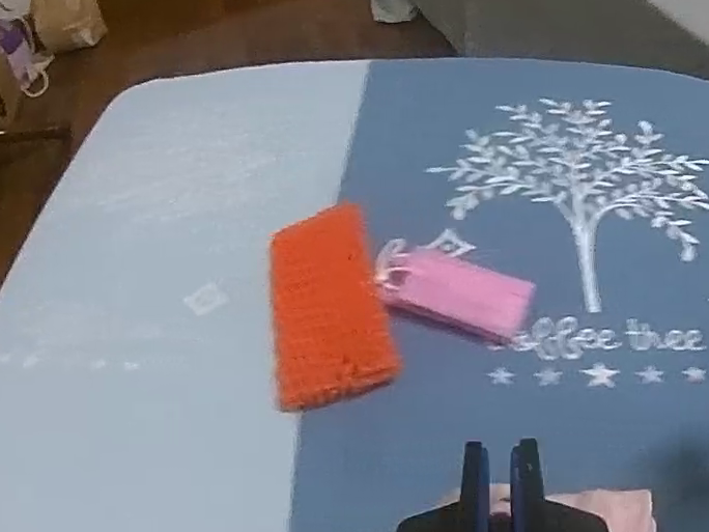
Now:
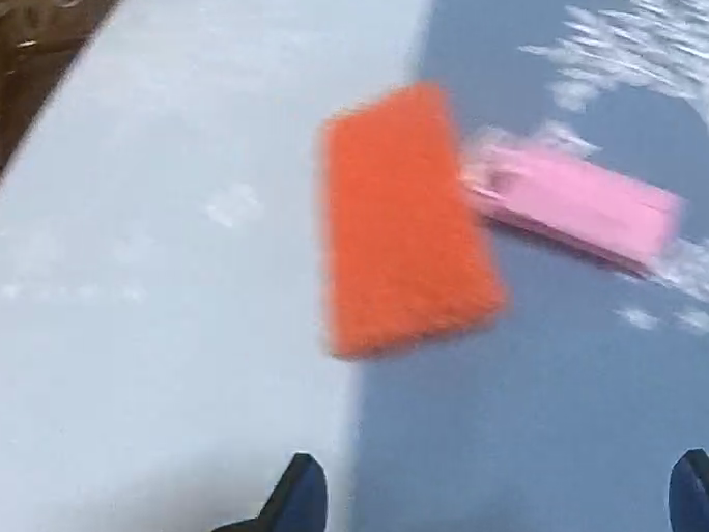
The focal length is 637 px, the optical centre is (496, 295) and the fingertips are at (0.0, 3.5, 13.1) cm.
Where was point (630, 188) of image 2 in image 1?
[498, 280]
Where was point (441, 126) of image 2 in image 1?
[357, 237]
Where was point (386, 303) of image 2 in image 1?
[318, 370]
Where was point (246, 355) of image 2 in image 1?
[216, 411]
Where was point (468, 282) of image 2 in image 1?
[376, 354]
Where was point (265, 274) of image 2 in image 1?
[230, 351]
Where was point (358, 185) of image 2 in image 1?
[296, 283]
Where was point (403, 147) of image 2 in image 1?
[329, 254]
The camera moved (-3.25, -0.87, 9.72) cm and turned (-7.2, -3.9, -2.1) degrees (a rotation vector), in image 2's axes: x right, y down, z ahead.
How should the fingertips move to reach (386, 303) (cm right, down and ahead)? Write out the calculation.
Match in image 1: (318, 370)
Lens distortion: too large to triangulate
Depth: about 25.0 cm
Right of the camera = (x - centre x) * depth / focal length = (386 - 496) * 25.0 / 637 = -4.3 cm
Down from the camera = (y - centre y) * depth / focal length = (303 - 295) * 25.0 / 637 = 0.3 cm
Offset = (right, down, depth) - fingertips = (-4.3, 0.3, 25.0) - (0.0, 3.5, 13.1) = (-4.3, -3.2, 11.9) cm
If I closed now, would that point be between the fingertips? no
